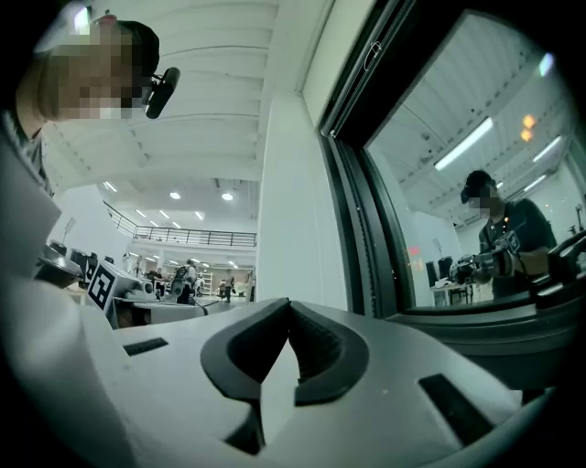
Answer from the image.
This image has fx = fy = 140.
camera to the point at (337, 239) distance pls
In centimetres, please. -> 40.5
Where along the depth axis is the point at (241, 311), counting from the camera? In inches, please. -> 3.2
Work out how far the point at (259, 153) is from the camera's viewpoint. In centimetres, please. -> 145.0
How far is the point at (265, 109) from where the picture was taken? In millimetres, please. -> 975
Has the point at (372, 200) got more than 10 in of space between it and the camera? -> Yes
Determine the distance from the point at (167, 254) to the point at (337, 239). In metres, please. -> 5.345
